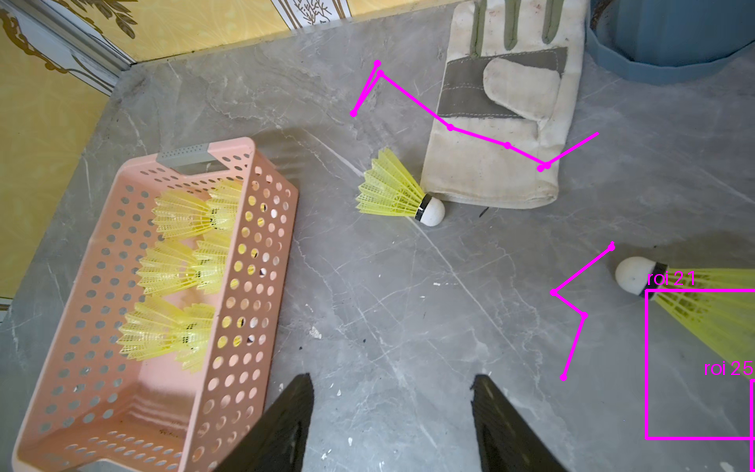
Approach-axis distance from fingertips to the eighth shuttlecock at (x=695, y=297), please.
about 7.5 cm
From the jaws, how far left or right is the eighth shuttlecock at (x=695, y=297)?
right: 19.7 cm
